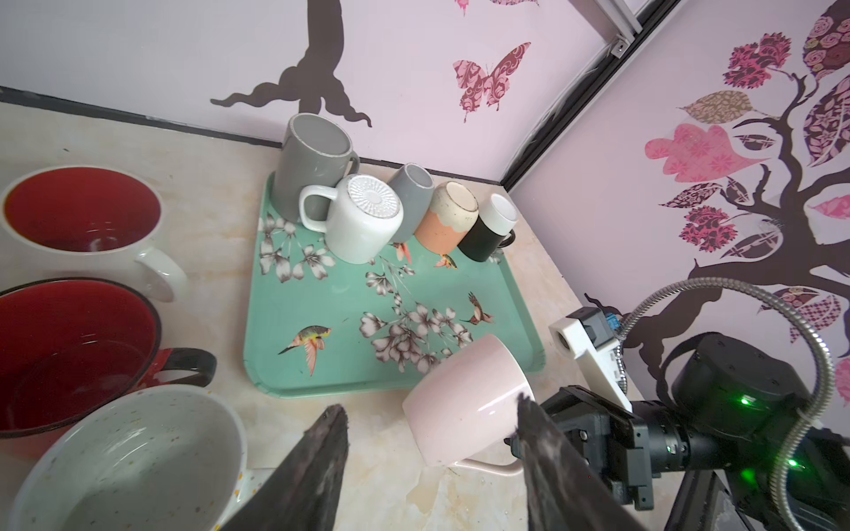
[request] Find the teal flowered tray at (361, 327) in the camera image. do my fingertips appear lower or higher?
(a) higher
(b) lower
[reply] b
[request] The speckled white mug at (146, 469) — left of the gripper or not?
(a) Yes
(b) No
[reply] a
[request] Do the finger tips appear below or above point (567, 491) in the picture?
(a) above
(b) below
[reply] a
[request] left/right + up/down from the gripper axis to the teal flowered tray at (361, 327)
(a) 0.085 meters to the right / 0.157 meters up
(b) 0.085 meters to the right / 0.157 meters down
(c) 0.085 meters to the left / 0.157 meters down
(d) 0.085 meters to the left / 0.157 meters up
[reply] c
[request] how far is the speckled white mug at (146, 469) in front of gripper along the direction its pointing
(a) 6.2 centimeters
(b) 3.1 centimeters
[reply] a
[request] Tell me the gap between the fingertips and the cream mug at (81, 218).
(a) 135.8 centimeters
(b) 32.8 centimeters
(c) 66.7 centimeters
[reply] b
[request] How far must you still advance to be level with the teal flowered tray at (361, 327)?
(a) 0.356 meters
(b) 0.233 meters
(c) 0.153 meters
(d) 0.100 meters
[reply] b
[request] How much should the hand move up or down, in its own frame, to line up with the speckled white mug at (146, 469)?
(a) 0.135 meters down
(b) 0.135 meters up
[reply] a
